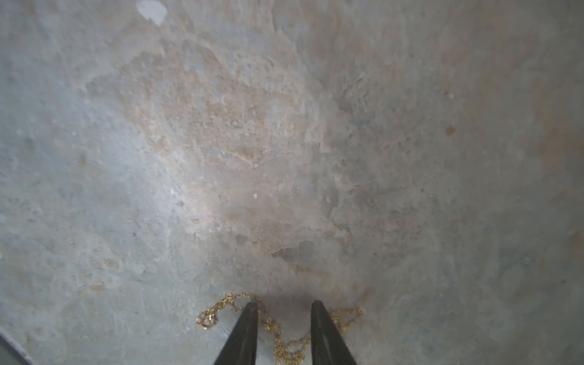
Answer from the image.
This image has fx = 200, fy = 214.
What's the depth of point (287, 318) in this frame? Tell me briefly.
Point (287, 318) sits about 9.9 centimetres away.
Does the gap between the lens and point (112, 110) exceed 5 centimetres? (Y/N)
Y.
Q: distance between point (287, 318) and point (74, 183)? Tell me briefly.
Around 10.6 centimetres.
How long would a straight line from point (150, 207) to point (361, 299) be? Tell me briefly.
Roughly 10.3 centimetres in a straight line.
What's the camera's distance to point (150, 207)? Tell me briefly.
About 8.4 centimetres.
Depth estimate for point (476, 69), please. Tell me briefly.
8.1 centimetres, roughly.
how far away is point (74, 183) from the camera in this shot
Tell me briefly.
8.1 centimetres from the camera.
